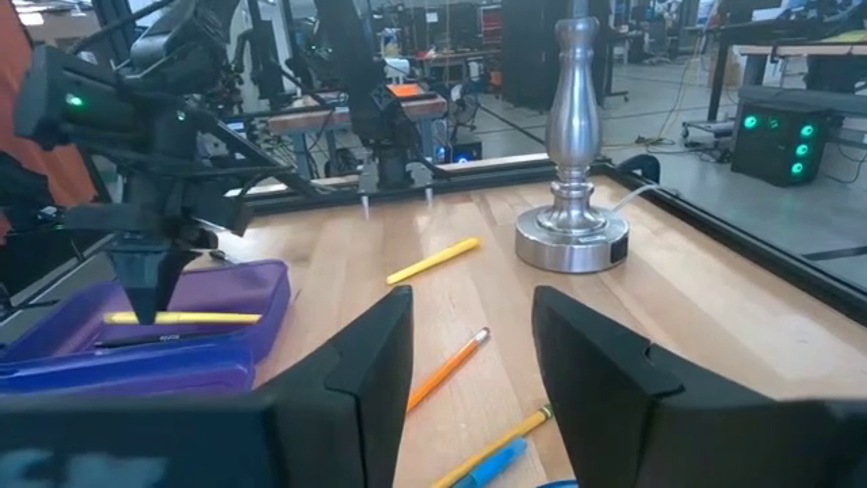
jaw tips to the case seen at (232, 305) forward along the gripper's axis = 29.8 centimeters
